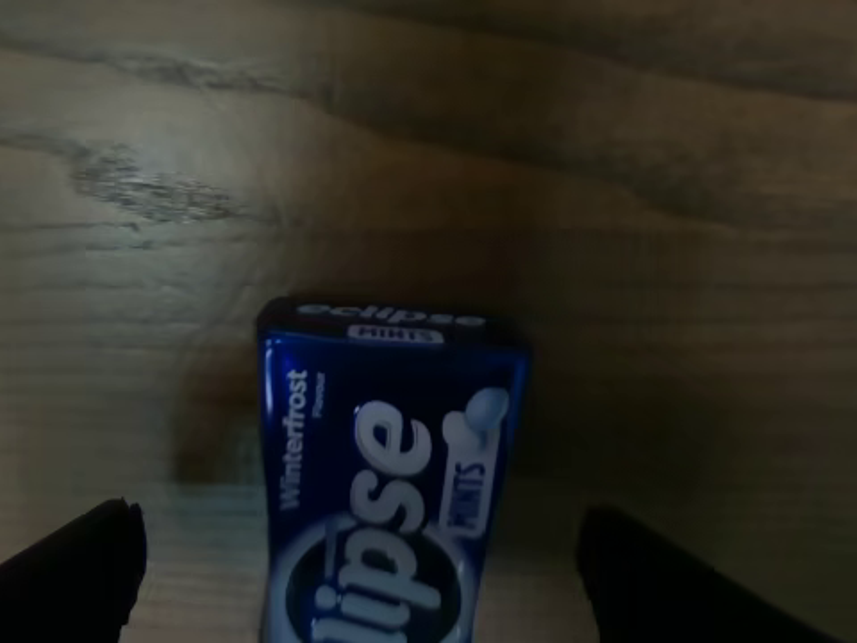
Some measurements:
<question>What left-right shift would put the TCP in line with the blue pack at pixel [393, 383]? Roughly is fine. Answer in a sentence.</question>
<answer>The left/right gap between the gripper fingers and the blue pack measures 3 millimeters to the right.</answer>
<question>What's the range from the camera to the blue pack? Roughly is fine. Answer in a sentence.</question>
<answer>From where the picture was taken, the blue pack is about 80 millimeters away.</answer>
<question>As viewed from the wrist camera, by how much is the blue pack above or below the gripper's line? Roughly is fine. Answer in a sentence.</question>
<answer>In the wrist view, the vertical jog that puts the tool tip in line with the blue pack is 29 millimeters up.</answer>
